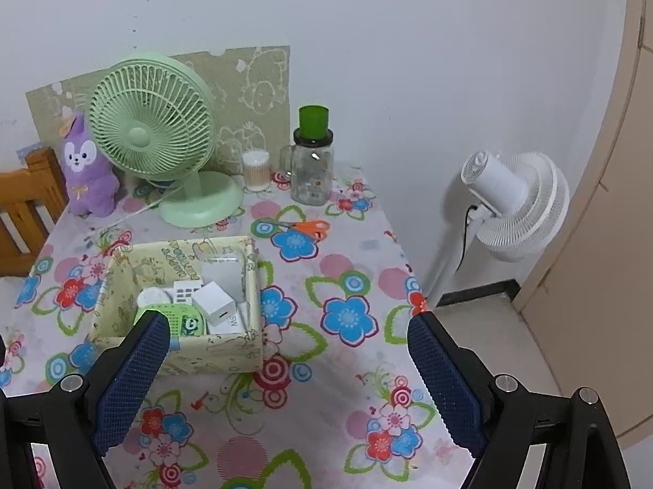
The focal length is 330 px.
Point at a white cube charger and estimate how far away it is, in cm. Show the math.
Position in the image: (214, 300)
Endpoints: (202, 285), (225, 320)
Size in pixels = √((225 - 202)² + (320 - 285)²) = 42 px
Actual size ≈ 5.4 cm
Depth = focal length · actual size / size in pixels = 330 · 5.4 / 42 = 42.4 cm
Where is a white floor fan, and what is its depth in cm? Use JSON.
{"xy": [514, 202], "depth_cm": 62.9}
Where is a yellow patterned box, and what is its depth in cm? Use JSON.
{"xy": [206, 359], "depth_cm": 33.9}
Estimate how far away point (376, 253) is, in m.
0.539
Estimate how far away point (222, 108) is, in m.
0.638
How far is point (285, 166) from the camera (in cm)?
74.4
